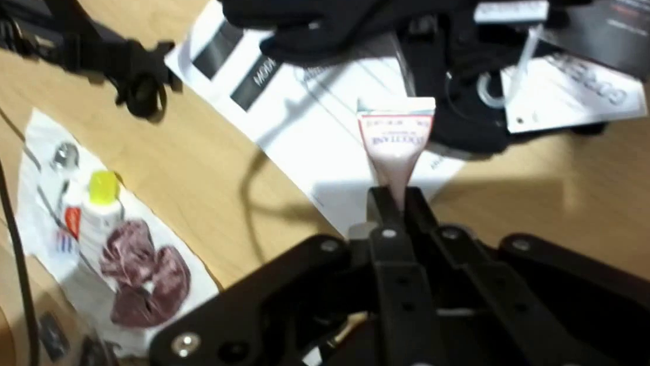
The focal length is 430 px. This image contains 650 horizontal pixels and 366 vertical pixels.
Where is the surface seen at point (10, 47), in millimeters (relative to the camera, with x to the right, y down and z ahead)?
(-295, -128, 400)

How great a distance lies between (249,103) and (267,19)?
0.06m

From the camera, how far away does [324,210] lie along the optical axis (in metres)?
0.30

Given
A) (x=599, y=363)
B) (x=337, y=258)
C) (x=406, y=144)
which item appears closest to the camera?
(x=599, y=363)

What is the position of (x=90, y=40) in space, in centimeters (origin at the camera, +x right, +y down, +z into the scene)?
(-19.2, -11.6, 34.8)

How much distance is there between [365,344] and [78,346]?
1.627 ft

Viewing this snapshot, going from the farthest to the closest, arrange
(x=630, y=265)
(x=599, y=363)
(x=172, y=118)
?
(x=172, y=118) → (x=630, y=265) → (x=599, y=363)

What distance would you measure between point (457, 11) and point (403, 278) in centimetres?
14.5

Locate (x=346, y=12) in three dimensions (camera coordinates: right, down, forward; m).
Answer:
(0.013, -0.101, 0.254)

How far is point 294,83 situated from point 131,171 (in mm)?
197

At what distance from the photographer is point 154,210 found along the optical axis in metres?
0.40

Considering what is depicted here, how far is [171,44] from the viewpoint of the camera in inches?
12.96

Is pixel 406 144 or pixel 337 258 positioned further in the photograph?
pixel 406 144

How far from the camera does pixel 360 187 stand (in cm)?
29.2

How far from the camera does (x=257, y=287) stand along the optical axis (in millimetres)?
103

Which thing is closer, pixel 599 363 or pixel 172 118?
pixel 599 363

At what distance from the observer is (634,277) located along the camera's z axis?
0.11m

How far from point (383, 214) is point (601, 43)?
0.481ft

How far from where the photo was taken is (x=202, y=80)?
32.3cm

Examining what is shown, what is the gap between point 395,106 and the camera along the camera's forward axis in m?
0.17

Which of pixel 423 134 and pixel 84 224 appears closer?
pixel 423 134

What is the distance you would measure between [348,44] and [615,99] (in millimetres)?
142

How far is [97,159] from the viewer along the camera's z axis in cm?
41.9
